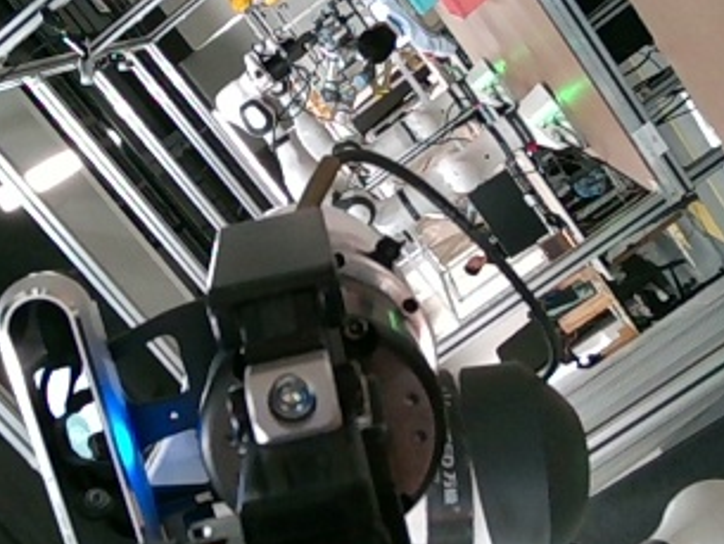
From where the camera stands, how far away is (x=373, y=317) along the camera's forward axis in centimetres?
25.7

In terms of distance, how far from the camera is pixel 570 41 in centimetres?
204.7

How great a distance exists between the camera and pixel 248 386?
16.4 centimetres

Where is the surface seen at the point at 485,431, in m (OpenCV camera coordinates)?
(0.052, 0.066, 0.385)

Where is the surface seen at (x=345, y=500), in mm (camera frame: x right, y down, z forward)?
(-3, 38, 155)

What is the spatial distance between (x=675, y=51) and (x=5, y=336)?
1226 mm

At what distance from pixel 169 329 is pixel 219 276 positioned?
8.3cm

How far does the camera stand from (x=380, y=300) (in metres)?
0.267

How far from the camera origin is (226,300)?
7.04 inches

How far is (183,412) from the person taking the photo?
253 millimetres

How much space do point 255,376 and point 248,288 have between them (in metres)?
0.023

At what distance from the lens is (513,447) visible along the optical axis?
38.4 cm

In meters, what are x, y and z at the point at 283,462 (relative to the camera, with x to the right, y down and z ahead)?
(-0.014, 0.033, 0.159)

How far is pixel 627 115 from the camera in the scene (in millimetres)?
2117

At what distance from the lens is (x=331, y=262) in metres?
0.189

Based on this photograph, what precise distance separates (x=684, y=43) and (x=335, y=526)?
47.97 inches
